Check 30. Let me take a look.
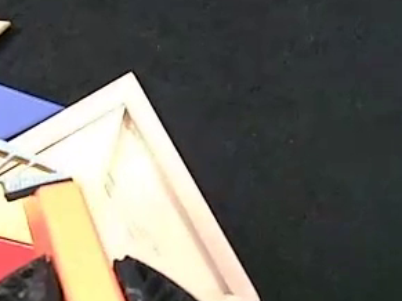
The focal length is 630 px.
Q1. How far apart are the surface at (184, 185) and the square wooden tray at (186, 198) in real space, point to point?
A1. 0.6 centimetres.

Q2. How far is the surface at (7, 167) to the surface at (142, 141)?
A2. 15.7 centimetres.

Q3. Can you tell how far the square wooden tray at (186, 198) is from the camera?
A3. 29.6 centimetres.

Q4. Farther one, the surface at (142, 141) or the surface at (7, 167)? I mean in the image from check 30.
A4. The surface at (142, 141).

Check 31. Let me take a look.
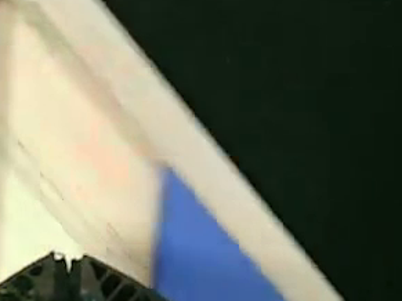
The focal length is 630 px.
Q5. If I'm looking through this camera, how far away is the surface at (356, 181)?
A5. 15.0 centimetres.

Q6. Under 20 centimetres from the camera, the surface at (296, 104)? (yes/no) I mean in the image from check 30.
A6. No.

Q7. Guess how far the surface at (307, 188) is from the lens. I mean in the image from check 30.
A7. 31.3 centimetres.

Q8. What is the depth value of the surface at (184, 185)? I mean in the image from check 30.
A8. 29.6 centimetres.

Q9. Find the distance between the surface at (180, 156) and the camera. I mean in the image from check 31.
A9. 13.6 centimetres.

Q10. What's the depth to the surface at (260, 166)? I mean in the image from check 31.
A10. 14.4 centimetres.

